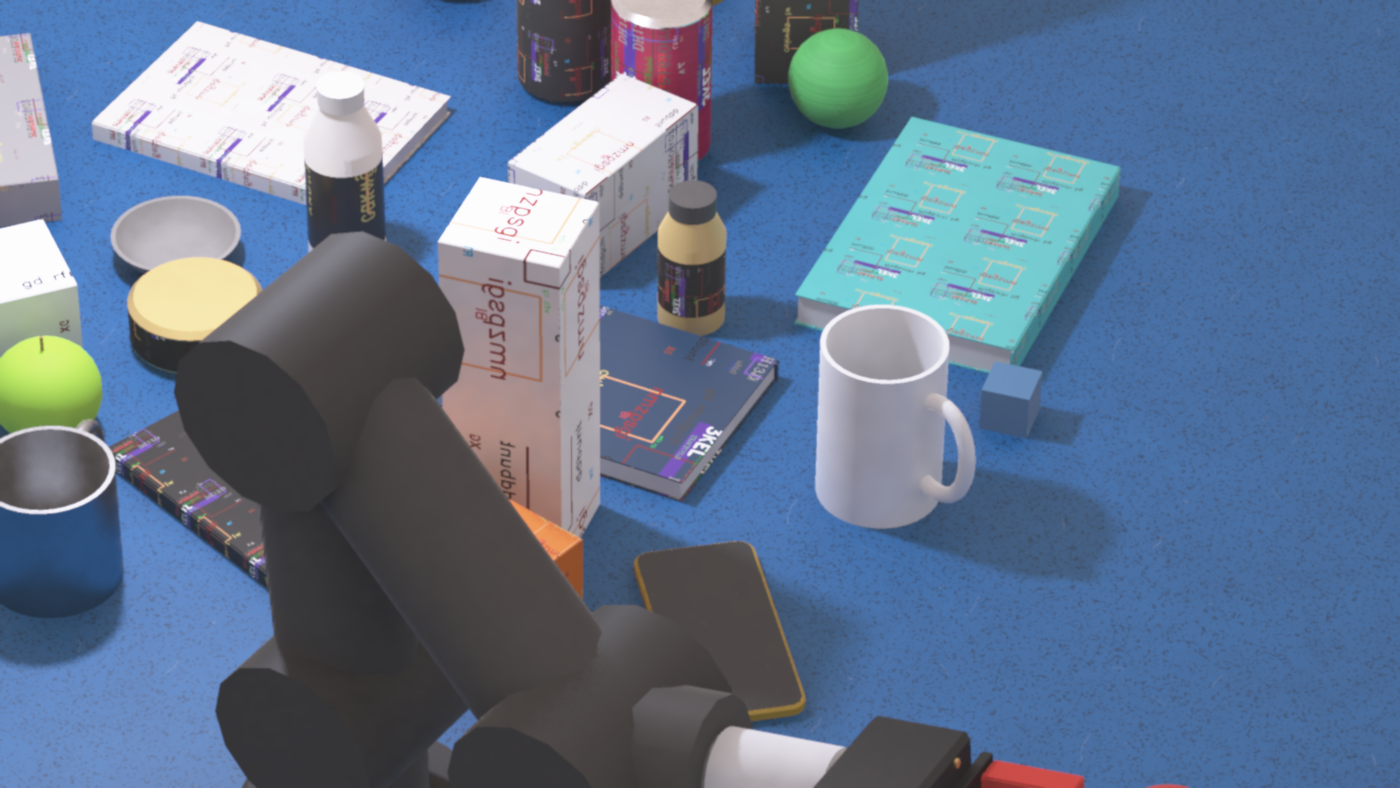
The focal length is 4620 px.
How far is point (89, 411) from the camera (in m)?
2.809
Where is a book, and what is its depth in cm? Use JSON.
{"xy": [964, 239], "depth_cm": 297.0}
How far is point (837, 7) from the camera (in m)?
3.108
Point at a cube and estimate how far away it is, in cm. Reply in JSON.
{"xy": [1010, 399], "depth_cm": 283.4}
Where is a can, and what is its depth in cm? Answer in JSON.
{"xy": [184, 306], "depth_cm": 288.5}
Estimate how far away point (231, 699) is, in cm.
245.7
